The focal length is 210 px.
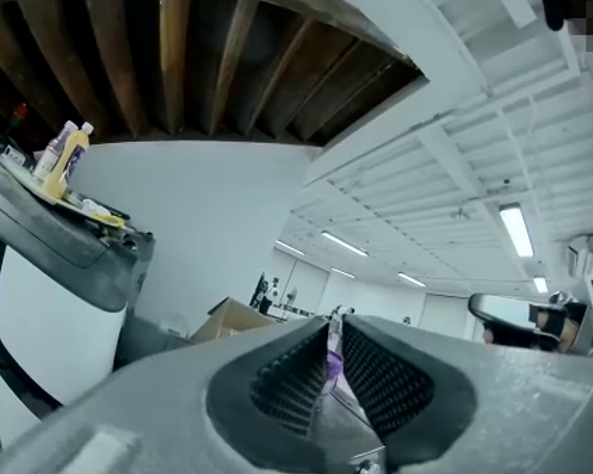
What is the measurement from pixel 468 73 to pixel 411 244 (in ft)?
10.35

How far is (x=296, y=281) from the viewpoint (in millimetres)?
6024

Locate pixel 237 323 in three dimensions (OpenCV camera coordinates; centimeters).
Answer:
(-37.6, 53.9, 131.7)

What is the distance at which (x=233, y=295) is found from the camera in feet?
5.57

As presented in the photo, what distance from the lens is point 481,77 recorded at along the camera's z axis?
62.8cm

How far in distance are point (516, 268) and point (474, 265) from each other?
0.82 meters

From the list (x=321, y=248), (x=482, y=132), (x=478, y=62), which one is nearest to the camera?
(x=478, y=62)

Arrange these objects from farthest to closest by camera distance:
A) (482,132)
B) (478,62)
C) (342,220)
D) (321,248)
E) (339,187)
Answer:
(321,248)
(342,220)
(339,187)
(482,132)
(478,62)

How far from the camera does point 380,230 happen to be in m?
3.35

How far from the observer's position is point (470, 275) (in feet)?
12.39

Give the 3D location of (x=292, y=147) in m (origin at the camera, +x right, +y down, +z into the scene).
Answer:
(-0.059, -0.840, 1.914)

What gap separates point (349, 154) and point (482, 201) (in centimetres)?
138.8

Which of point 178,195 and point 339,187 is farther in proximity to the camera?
point 339,187

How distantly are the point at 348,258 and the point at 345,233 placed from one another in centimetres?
144.4

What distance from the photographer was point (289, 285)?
19.743ft

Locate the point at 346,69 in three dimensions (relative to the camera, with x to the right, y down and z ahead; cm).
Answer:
(26.6, -100.7, 101.7)

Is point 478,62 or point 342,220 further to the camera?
point 342,220

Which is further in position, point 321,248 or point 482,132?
point 321,248

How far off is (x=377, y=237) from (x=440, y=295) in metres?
3.47

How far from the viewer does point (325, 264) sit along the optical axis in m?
5.91

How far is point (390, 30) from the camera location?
671 mm

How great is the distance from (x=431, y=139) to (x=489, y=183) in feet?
3.22

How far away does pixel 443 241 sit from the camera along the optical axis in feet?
9.60
